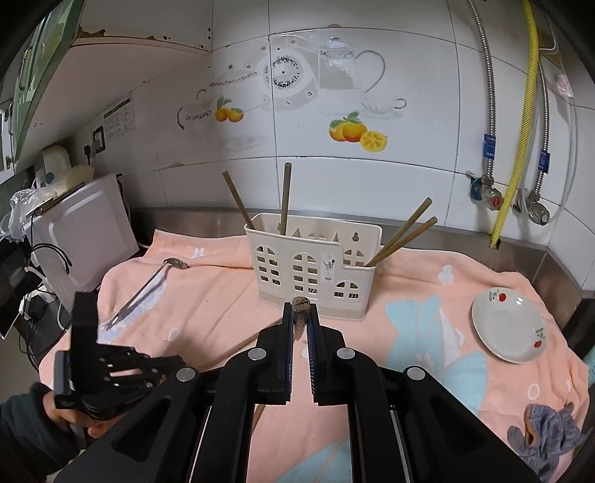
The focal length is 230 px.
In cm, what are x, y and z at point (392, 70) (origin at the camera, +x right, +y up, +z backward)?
(15.5, 29.7, -25.8)

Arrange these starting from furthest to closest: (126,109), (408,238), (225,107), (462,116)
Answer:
(126,109) → (225,107) → (462,116) → (408,238)

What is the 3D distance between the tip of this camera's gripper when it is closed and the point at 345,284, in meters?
0.200

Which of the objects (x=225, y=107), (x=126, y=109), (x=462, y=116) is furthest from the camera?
(x=126, y=109)

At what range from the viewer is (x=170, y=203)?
53.1 centimetres

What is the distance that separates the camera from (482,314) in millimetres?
298

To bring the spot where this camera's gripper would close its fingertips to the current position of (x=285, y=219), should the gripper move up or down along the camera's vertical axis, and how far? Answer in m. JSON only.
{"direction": "up", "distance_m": 0.079}

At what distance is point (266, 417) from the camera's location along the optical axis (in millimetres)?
223

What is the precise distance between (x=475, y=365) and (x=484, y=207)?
287 mm

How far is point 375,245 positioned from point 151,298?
44.2 cm

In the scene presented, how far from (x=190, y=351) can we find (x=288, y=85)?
18.37 inches

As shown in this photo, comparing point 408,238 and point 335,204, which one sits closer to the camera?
point 408,238

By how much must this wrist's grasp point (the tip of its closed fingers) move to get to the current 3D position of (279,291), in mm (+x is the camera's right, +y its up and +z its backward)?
(-30, -26, -241)

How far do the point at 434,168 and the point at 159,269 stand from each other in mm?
577

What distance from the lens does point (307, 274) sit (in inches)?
12.84

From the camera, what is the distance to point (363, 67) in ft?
0.886

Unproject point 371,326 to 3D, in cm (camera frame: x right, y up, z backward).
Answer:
(12.0, -11.7, -33.9)

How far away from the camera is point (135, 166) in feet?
1.627

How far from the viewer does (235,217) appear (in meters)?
0.463

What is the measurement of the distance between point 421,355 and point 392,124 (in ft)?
1.207

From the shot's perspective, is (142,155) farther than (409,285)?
Yes

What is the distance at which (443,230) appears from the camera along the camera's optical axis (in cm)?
36.2

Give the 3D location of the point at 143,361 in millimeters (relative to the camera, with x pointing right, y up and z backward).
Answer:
(-187, -133, -211)

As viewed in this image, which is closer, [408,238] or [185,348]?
[408,238]

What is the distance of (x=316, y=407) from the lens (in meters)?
0.234

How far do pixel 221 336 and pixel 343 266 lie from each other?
21.7 centimetres

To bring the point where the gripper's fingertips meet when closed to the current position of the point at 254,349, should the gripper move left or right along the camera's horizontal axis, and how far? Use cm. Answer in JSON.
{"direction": "left", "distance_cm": 1.7}
